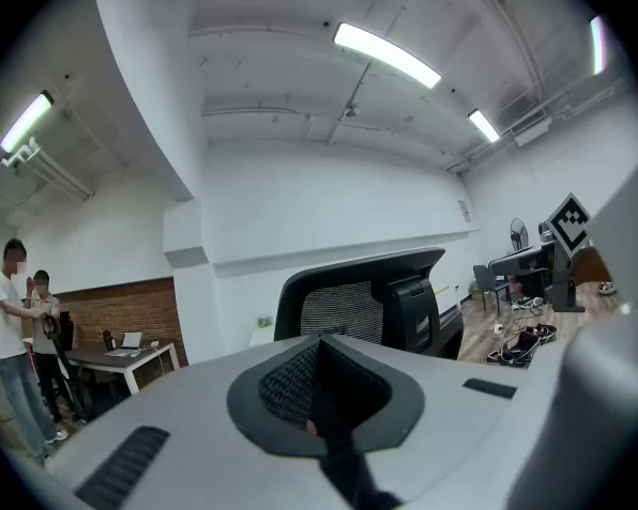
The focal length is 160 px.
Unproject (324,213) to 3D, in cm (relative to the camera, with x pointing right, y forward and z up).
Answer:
(7.6, 203.8, 53.9)

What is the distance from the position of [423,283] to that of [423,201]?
3347 millimetres

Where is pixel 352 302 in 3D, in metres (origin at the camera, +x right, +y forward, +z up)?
(0.045, 0.210, -0.064)

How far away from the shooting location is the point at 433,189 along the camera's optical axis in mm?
2964

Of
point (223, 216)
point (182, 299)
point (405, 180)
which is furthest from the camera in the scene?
point (405, 180)

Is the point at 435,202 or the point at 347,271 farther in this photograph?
the point at 435,202

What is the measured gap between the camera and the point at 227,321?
1.581 metres

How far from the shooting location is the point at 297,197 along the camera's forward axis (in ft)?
6.445

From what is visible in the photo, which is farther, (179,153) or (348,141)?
(348,141)

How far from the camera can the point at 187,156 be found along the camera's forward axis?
3.967 feet

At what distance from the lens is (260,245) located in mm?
1729

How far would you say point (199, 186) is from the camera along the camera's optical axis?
5.118 ft

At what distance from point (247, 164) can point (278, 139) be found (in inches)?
26.44

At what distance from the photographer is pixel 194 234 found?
1.342 meters

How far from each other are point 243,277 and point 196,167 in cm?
140.4

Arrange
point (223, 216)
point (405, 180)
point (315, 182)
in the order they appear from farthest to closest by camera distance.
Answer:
1. point (405, 180)
2. point (315, 182)
3. point (223, 216)

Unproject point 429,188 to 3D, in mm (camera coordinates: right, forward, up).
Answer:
(2377, 2926, 1419)

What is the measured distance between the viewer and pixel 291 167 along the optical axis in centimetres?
203.3

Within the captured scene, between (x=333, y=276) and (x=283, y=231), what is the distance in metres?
1.715

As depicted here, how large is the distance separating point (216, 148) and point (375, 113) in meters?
2.374

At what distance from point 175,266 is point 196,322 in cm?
62.3

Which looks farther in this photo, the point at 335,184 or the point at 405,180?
the point at 405,180

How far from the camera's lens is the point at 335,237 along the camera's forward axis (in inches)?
79.63
